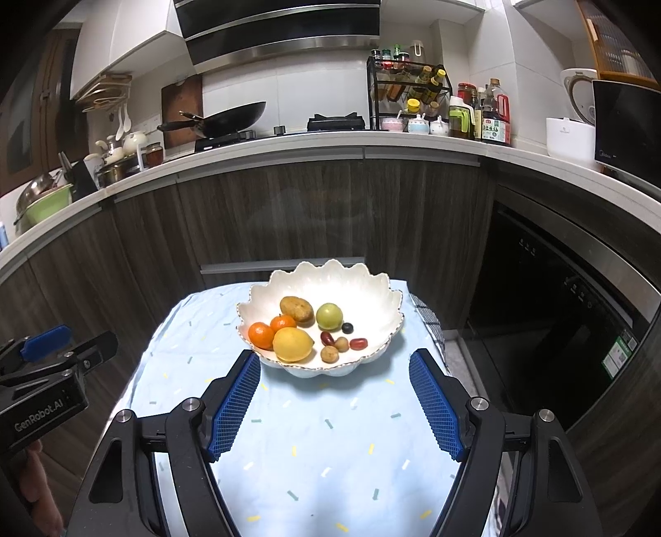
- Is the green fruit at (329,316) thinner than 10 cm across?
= Yes.
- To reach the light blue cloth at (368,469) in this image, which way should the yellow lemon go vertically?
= down
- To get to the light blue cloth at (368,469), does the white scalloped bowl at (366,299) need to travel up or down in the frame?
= down
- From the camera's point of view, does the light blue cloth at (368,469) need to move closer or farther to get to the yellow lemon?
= farther
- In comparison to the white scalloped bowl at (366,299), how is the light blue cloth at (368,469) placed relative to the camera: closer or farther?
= closer
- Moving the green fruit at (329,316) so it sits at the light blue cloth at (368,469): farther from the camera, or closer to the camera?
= closer
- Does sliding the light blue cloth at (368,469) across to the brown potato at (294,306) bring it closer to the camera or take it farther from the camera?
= farther
